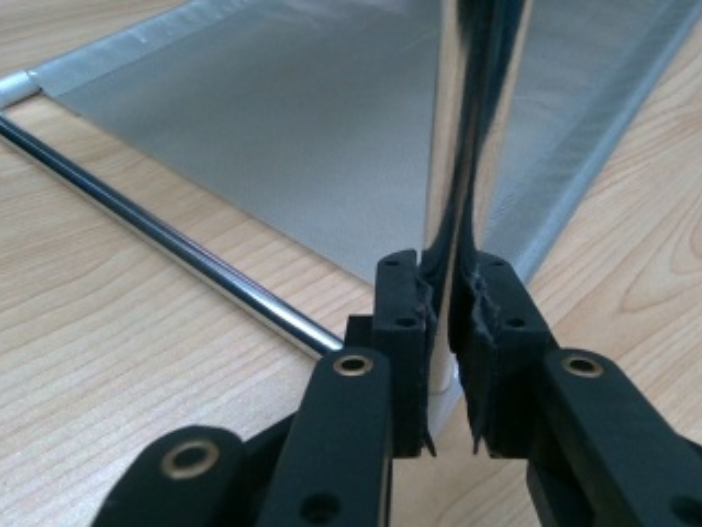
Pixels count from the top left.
Assess if the point at (455, 451) is at a larger distance from the camera than the point at (641, 260). Yes or no?
No

is the point at (450, 451) more distant from the lens than the point at (378, 205)
Yes or no?
No

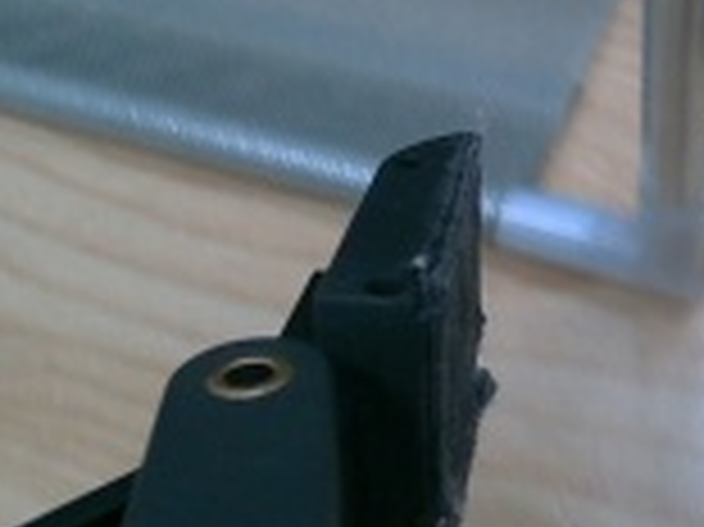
Assess if the point at (102, 252) is at a larger distance from the camera than the point at (6, 24). Yes or no?
No

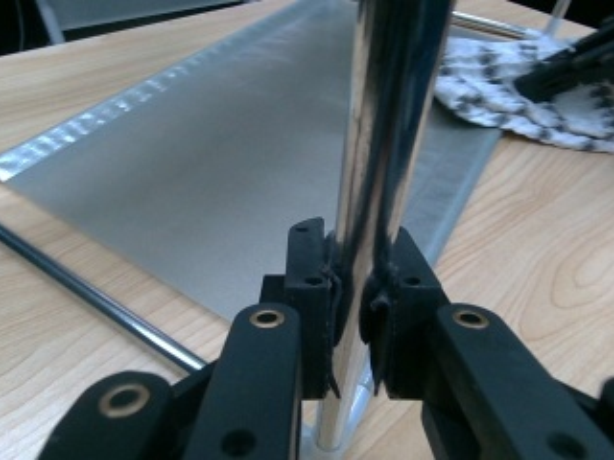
Assess if the point at (87, 66) is at a larger distance from the camera than the point at (453, 278). Yes or no?
Yes

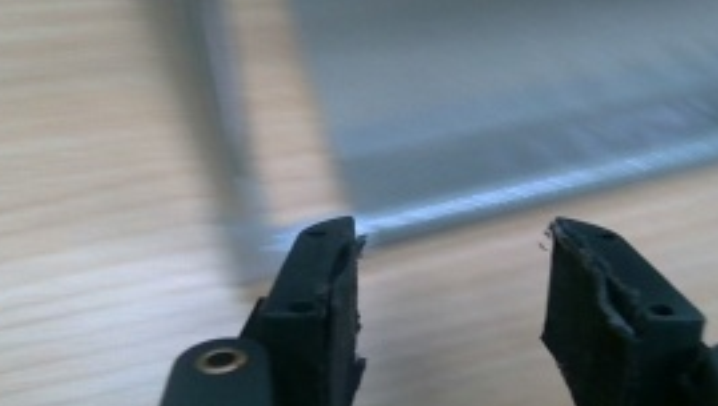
Assess if the point at (572, 353) is at a larger distance from the camera than the point at (687, 110). Yes or no?
No

